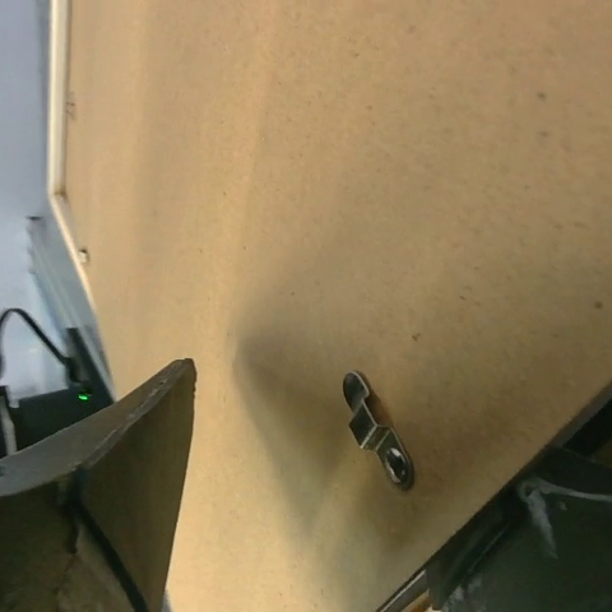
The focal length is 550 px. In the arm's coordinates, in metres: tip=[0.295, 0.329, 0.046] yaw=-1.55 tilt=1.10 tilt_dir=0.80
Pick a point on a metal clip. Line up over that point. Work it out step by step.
Metal clip: pixel (357, 389)
Spot straight below the gripper: (309, 366)
Gap right in the picture ≈ 0.029 m
Gap up in the picture ≈ 0.003 m
Picture right, in the arm's axes = (cos(yaw), sin(yaw)) = (cos(-1.55), sin(-1.55)) = (0.021, -1.000)
Picture up, in the arm's axes = (-sin(yaw), cos(yaw)) = (1.000, 0.021)
Move = gap right * picture right + gap up * picture up = 0.029 * (0.021, -1.000) + 0.003 * (1.000, 0.021) = (0.004, -0.029) m
New position = tip + move = (0.295, 0.329) + (0.004, -0.029) = (0.299, 0.300) m
Length of the move = sqrt(0.004^2 + (-0.029)^2) = 0.029 m
Lined up to begin with (within 0.02 m)? 0.029 >= 0.02, so no
